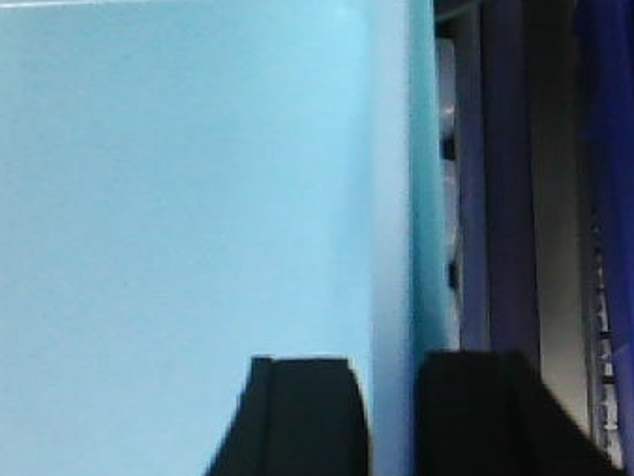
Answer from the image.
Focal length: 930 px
Query: Between the spot at column 323, row 156 and the spot at column 109, row 180, how far is it in metres?
Result: ~0.051 meters.
Query: So how far away from us is the spot at column 171, row 400 in this picture in metres?
Result: ~0.211 meters.
Query: depth from camera for the spot at column 201, row 44
Measure in metres.
Result: ~0.231 meters.
Query: Compute the depth of the spot at column 323, row 156 in camera coordinates. Measure in metres.
Result: ~0.230 meters.
